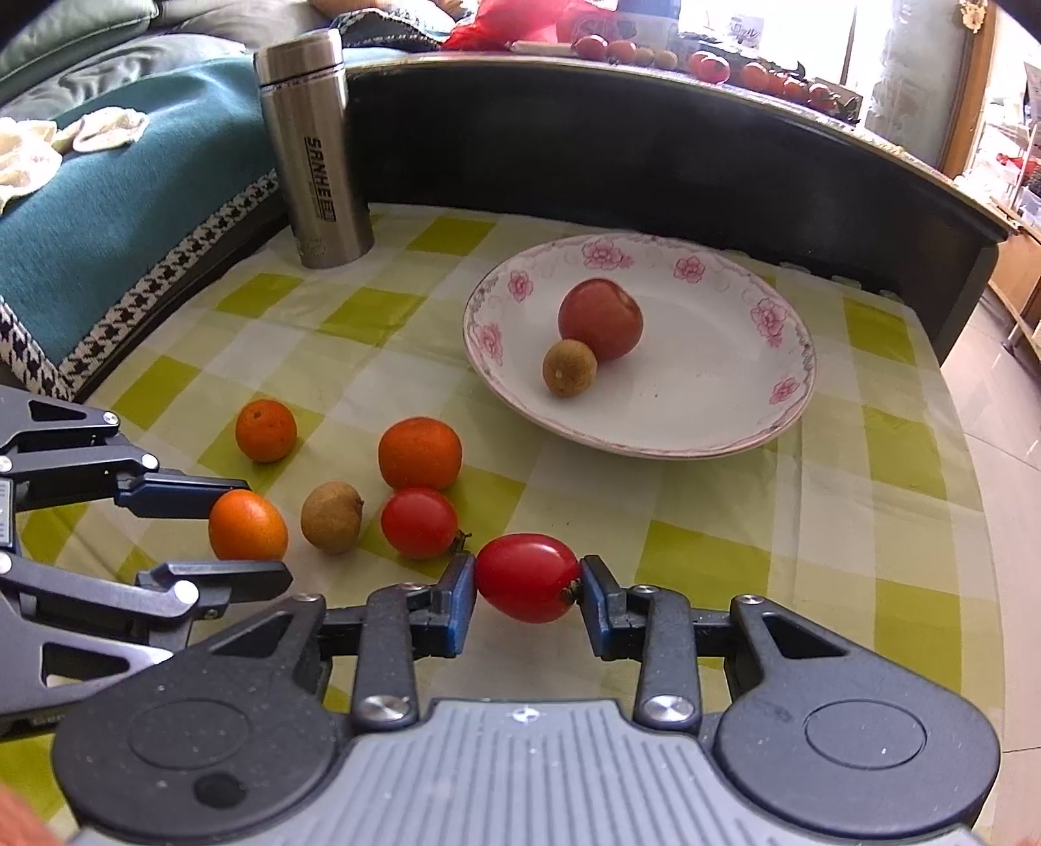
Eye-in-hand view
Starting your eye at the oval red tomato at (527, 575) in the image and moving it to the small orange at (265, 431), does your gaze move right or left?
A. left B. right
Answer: A. left
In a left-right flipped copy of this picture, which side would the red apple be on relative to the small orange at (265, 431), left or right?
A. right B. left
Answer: B. left
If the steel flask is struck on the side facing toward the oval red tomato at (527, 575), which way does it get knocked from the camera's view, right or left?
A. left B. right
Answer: A. left
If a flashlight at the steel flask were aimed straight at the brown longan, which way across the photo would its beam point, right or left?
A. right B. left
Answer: A. right
